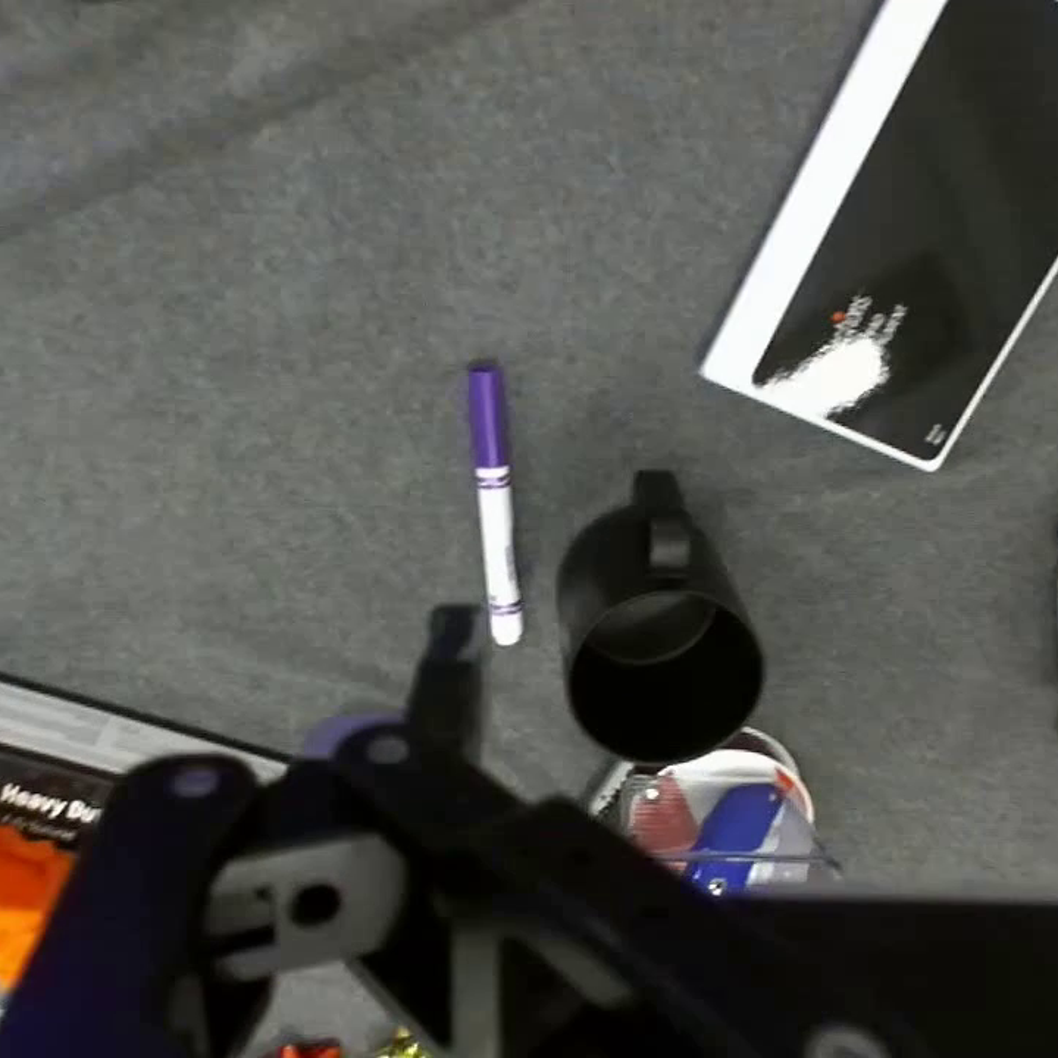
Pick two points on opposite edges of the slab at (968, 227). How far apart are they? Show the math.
Physical span ≈ 12.4 cm
Edge pixels: (810, 147), (1056, 272)
Apparent span = √((1056 - 810)² + (272 - 147)²) = 276 px
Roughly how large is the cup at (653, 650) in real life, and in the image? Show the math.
Physical span ≈ 11.8 cm
Edge pixels: (593, 520), (701, 754)
Apparent span = √((701 - 593)² + (754 - 520)²) = 258 px
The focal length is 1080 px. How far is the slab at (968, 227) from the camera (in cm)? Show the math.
Distance from the camera = focal length · physical span / apparent span = 1080 · 12.4 / 276 = 48.5 cm
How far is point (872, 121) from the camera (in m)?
0.45
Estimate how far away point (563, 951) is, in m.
0.08
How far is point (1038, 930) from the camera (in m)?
0.09
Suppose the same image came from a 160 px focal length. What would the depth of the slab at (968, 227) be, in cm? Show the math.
Distance from the camera = focal length · physical span / apparent span = 160 · 12.4 / 276 = 7.2 cm
